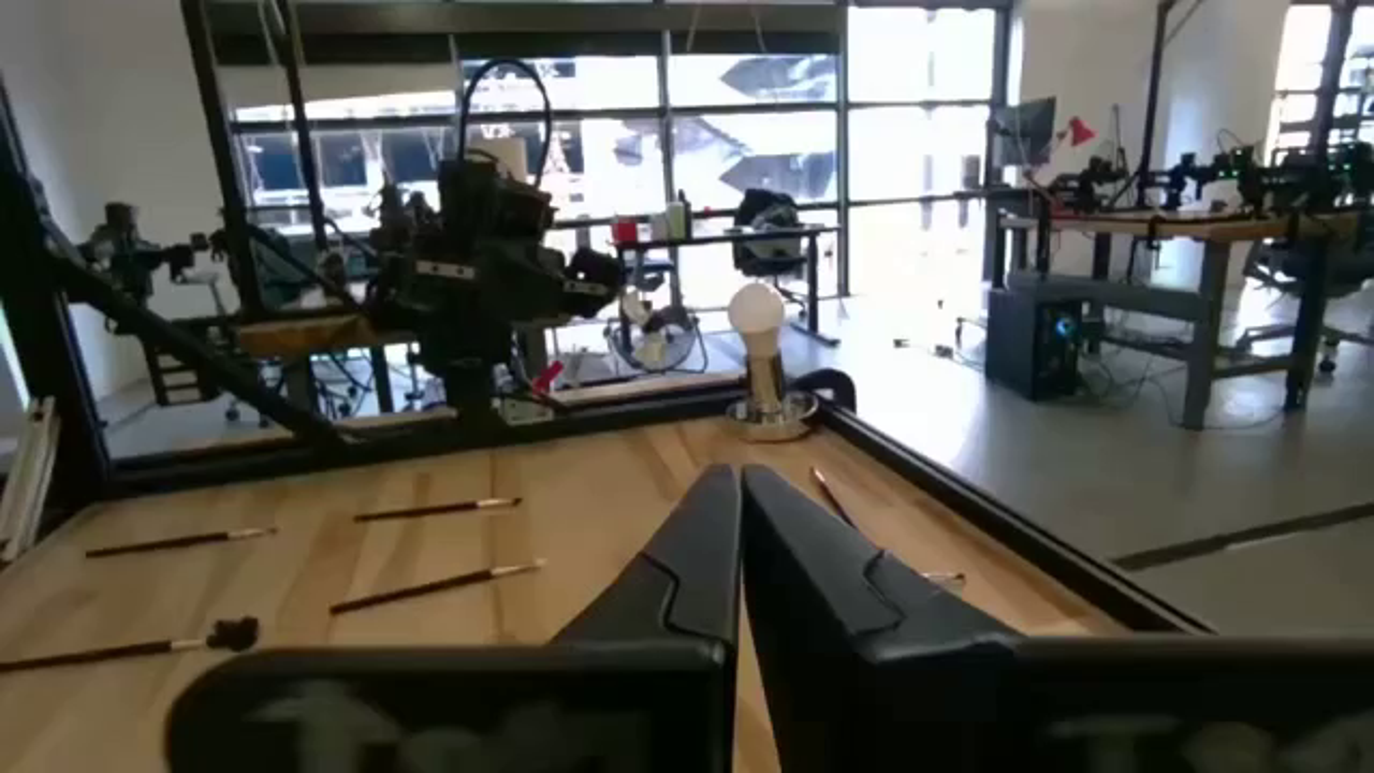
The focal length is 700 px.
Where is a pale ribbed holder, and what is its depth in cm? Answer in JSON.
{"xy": [769, 415], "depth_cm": 72.8}
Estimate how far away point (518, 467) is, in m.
0.689
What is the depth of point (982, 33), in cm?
474.0
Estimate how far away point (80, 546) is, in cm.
57.1
